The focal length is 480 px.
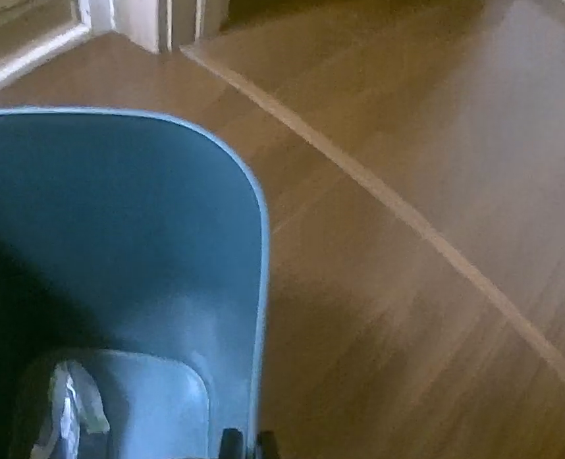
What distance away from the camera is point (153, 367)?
0.362 meters

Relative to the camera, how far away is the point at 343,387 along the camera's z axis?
444 millimetres

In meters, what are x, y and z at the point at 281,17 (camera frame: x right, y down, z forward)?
(0.004, -0.331, 0.736)

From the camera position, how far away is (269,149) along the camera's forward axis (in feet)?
1.912

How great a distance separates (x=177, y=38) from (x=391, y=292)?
1.447 feet

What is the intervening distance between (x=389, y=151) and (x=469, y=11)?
502mm

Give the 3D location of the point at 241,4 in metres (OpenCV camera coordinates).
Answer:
(-0.054, -0.356, 0.739)

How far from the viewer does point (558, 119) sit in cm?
76.4

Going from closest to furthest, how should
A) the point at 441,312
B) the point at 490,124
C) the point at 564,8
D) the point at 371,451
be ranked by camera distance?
the point at 371,451 → the point at 441,312 → the point at 490,124 → the point at 564,8

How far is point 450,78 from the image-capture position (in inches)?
29.00

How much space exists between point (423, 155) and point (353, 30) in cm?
26.0

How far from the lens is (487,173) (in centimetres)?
63.7

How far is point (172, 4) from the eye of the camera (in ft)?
2.012

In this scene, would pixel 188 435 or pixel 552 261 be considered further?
pixel 552 261

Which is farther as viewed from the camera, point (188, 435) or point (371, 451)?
point (371, 451)

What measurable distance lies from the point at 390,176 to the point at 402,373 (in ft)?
0.778

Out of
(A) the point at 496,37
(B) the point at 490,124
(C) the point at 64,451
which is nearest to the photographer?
(C) the point at 64,451

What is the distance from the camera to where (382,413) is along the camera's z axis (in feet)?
1.433

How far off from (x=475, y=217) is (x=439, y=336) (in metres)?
0.175

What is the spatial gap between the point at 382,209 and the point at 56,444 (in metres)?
0.406

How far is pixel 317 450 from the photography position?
408 mm

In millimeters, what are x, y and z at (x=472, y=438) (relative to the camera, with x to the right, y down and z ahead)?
(187, 189, 439)
